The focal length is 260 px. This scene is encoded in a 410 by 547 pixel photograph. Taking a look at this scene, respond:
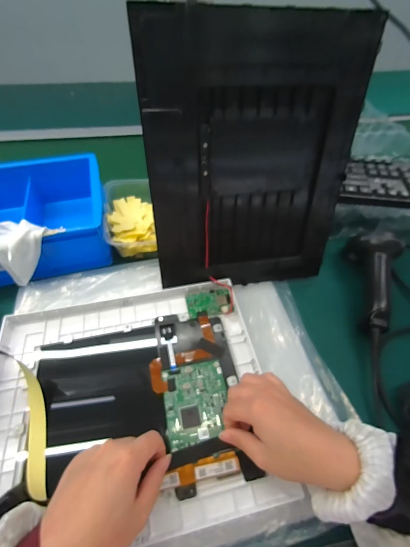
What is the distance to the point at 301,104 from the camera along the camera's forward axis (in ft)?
0.933

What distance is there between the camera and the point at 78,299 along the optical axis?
360mm

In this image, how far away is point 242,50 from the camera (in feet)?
0.817

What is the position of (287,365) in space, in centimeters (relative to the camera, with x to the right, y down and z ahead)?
(10.3, 11.5, 31.6)

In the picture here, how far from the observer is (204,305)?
359 mm

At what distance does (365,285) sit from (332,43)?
0.933ft

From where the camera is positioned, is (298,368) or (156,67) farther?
(298,368)

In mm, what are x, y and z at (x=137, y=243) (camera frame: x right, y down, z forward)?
(-105, -46, 399)

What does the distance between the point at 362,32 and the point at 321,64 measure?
0.134ft

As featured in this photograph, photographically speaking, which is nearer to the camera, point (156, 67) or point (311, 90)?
point (156, 67)

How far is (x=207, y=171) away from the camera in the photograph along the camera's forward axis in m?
0.293

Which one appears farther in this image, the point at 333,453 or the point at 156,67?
the point at 156,67

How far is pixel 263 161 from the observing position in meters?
0.304

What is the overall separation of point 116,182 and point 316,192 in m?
0.335

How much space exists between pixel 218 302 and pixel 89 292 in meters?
0.185

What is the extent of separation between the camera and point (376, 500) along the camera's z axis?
0.171m

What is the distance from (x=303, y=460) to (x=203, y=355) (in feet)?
0.482

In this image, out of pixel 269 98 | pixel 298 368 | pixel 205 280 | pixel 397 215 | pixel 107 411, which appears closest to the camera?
pixel 269 98

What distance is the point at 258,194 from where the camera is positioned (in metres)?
0.324

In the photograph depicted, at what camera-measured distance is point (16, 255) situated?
32.3cm

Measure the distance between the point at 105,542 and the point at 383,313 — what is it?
1.198ft

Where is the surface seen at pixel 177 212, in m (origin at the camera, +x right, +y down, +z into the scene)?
(-0.033, -0.072, 0.309)

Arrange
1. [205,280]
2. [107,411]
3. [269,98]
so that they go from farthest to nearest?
[107,411] → [205,280] → [269,98]
